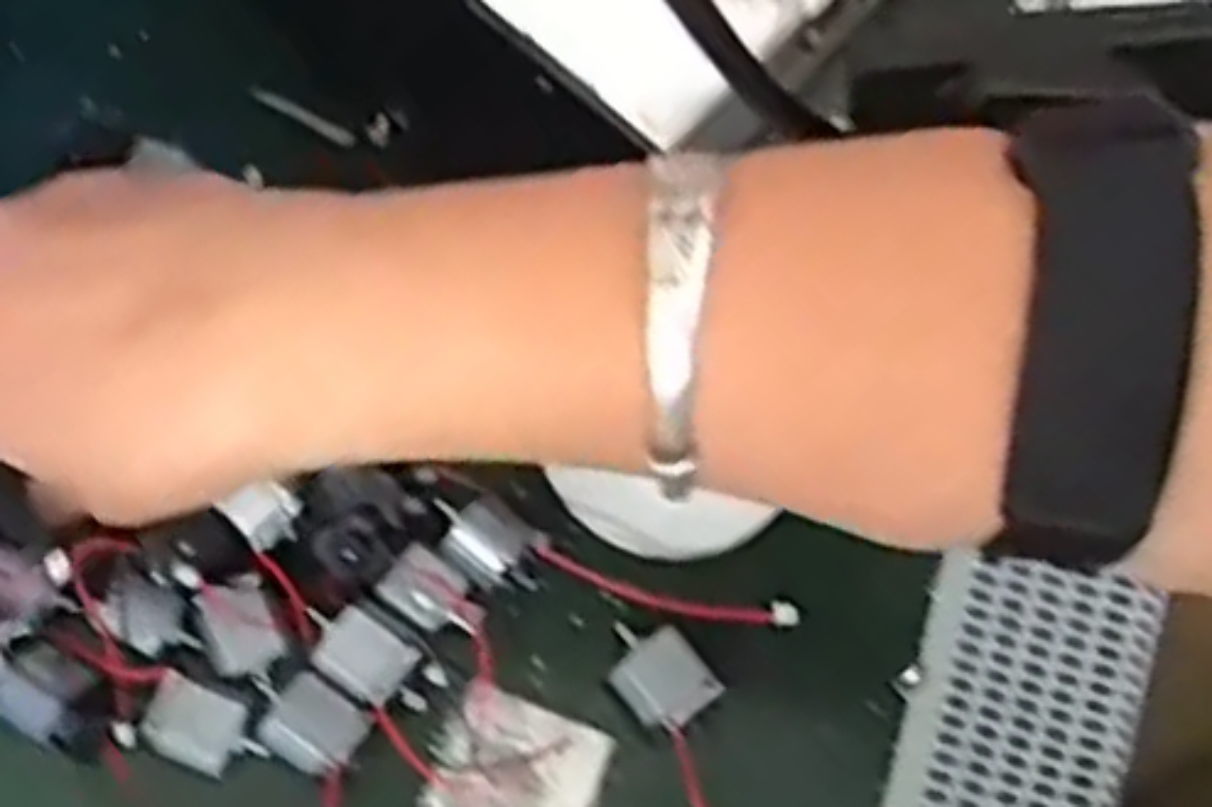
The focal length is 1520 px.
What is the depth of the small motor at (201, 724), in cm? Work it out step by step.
Opposite edges: (146, 704), (246, 746)
Physical size ~ 2.4 cm
Size in the image = sqrt((246 - 146)**2 + (746 - 704)**2) = 108 px
Depth = focal length * physical size / size in the image = 1520 * 2.4 / 108 = 33.8 cm
